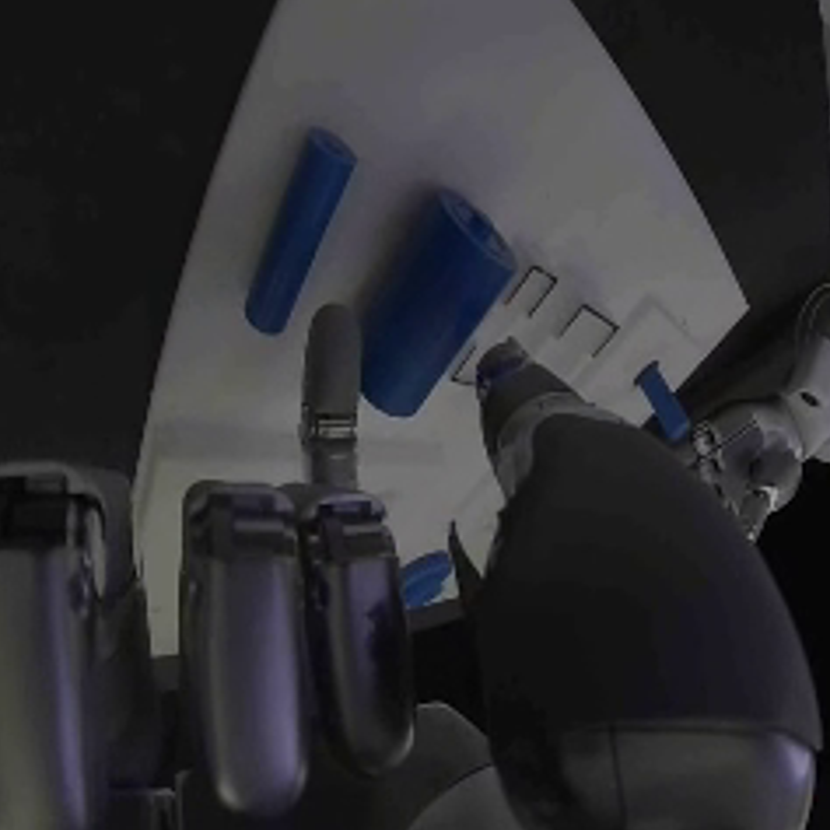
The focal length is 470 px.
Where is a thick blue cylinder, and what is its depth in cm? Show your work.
Position in the image: (453, 264)
Edge pixels: (387, 281), (472, 338)
Span in pixels = sqrt((472 - 387)**2 + (338 - 281)**2) = 102 px
True span ~ 2.9 cm
Depth = focal length * true span / span in pixels = 470 * 2.9 / 102 = 13.4 cm
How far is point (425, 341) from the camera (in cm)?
14.3
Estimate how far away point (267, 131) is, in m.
0.10
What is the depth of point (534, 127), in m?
0.13
